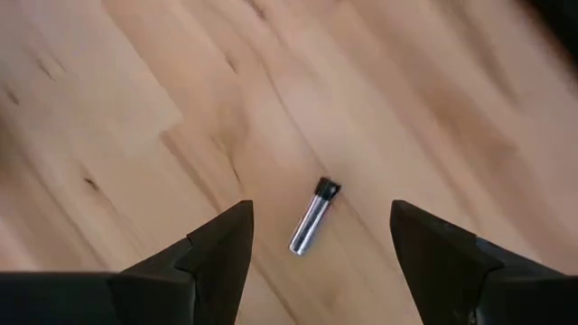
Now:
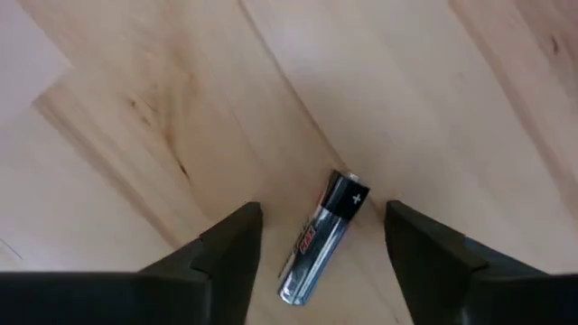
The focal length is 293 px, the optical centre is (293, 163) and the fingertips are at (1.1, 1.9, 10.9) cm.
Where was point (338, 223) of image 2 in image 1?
[323, 204]
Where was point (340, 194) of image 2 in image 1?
[324, 186]
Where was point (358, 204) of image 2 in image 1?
[333, 193]
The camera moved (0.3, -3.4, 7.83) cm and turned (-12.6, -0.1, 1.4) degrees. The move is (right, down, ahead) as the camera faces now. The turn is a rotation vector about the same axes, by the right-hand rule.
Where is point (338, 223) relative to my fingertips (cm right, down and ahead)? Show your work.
Match in image 1: (323, 204)
Lens distortion: small
Without the rotation = (323, 204) rotated by (12.6, 0.1, -1.4) degrees = (324, 139)
Shift in y = 139 − 223 = -84 px
Pixels from centre = 139 − 163 = -24 px
Depth = (focal length × move down − pixels from centre × move ahead) / shift = (293 × (-3.4) − (-24) × 7.83) / (-84) = (-996.2 − (-187.92)) / (-84) = -808.28 / (-84) = 9.6 cm
Right of the camera = (x − centre x) × depth / focal length = (338 − 293) × 9.6 / 293 = 1.5 cm
Down from the camera = (y − centre y) × depth / focal length = (223 − 163) × 9.6 / 293 = 2.0 cm
From the fingertips = (right, down, depth) − fingertips = (1.5, 2.0, 9.6) − (1.1, 1.9, 10.9) = (0.4, 0.1, -1.3) cm
Between the fingers? yes
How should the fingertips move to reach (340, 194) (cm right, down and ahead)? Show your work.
Match in image 1: (324, 186)
Lens distortion: small
Without the rotation = (324, 186) rotated by (12.6, 0.1, -1.4) degrees = (325, 120)
Shift in y = 120 − 194 = -74 px
Pixels from centre = 120 − 163 = -43 px
Depth = (focal length × move down − pixels from centre × move ahead) / shift = (293 × (-3.4) − (-43) × 7.83) / (-74) = (-996.2 − (-336.69)) / (-74) = -659.51 / (-74) = 8.9 cm
Right of the camera = (x − centre x) × depth / focal length = (340 − 293) × 8.9 / 293 = 1.4 cm
Down from the camera = (y − centre y) × depth / focal length = (194 − 163) × 8.9 / 293 = 0.9 cm
From the fingertips = (right, down, depth) − fingertips = (1.4, 0.9, 8.9) − (1.1, 1.9, 10.9) = (0.3, -1.0, -2.0) cm
Between the fingers? maybe
